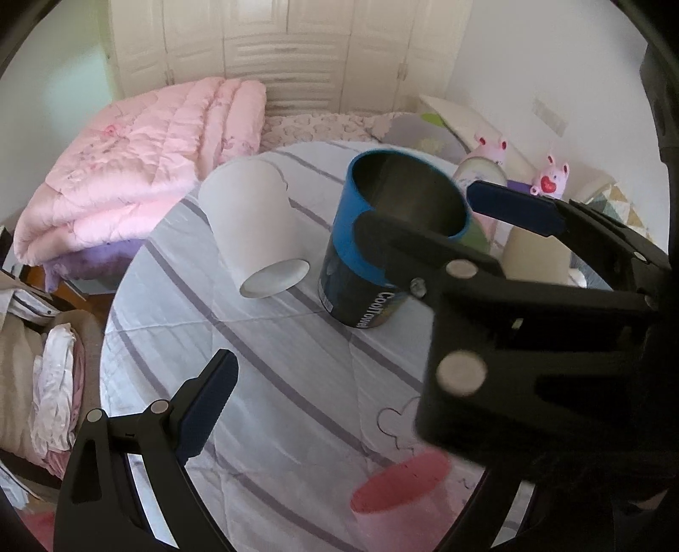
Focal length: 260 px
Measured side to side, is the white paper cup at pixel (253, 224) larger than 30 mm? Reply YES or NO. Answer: YES
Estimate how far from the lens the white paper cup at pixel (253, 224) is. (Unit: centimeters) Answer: About 15.8 cm.
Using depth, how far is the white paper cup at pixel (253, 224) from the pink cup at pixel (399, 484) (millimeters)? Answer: It's about 192 mm.
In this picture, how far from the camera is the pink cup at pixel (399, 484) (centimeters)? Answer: 12.5 cm, roughly.
